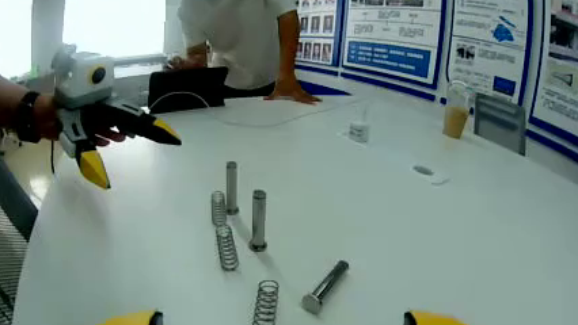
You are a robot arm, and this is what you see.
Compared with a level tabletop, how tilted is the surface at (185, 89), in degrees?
85°
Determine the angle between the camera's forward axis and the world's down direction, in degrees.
68°
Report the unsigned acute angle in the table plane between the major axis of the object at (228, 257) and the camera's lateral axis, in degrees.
73°
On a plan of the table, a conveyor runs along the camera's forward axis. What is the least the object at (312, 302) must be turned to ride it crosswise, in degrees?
52°
